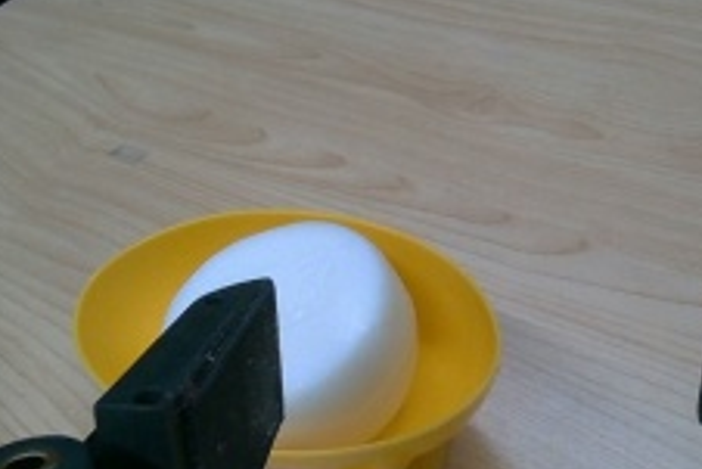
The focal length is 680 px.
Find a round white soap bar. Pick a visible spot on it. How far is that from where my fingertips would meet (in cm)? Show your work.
Where the fingertips would meet: at (490, 340), depth ≈ 11.2 cm
Round white soap bar: at (349, 343), depth ≈ 16.2 cm
Forward = object depth − fingertip depth = 16.2 − 11.2 = 5.0 cm
Right of the fingertips ≈ -3.0 cm
Down from the fingertips ≈ 0.4 cm
Straight-line distance = √(forward² + right² + down²) = √(5.0² + (-3.0)² + 0.4²) = 5.8 cm
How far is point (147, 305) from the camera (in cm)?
20.8
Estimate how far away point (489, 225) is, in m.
0.264
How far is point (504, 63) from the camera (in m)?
0.327
